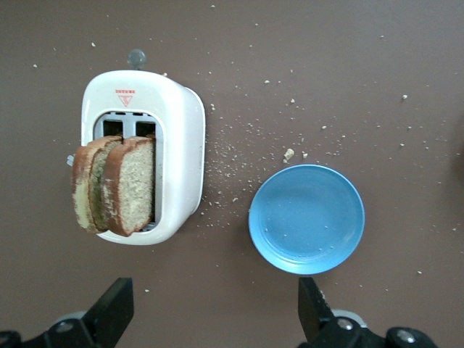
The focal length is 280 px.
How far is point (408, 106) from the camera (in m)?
0.466
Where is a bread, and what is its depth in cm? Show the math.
Location: (90, 156)
Edge pixels: (84, 229), (99, 138)
Size in the image = sqrt((99 - 84)**2 + (229 - 138)**2) = 92 px
True size ~ 9.8 cm
Distance from the camera = focal length * true size / size in the image = 280 * 9.8 / 92 = 29.8 cm
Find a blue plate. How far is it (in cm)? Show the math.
Location: (307, 217)
Edge pixels: (249, 219), (364, 219)
Size in the image = 364 - 249 = 115 px
True size ~ 19.7 cm
Distance from the camera = focal length * true size / size in the image = 280 * 19.7 / 115 = 48.0 cm
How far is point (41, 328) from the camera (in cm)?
58.1
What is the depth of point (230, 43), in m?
0.468
